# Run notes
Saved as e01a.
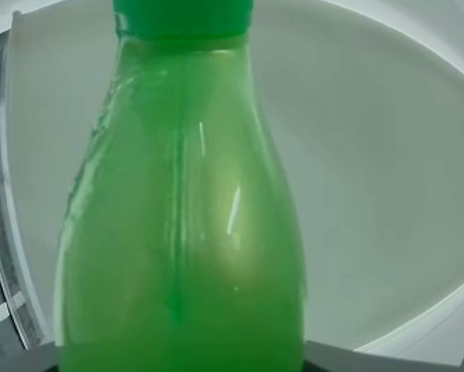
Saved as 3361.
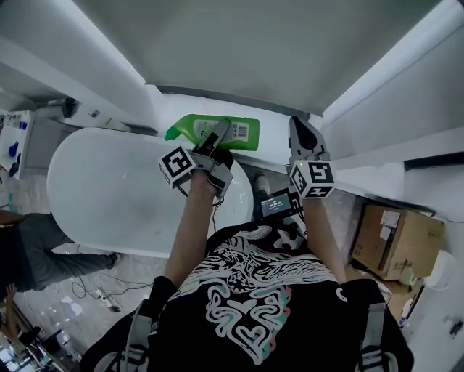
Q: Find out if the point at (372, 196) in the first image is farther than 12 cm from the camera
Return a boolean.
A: true
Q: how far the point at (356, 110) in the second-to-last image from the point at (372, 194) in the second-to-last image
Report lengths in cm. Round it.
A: 9
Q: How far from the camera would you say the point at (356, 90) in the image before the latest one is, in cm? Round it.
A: 23
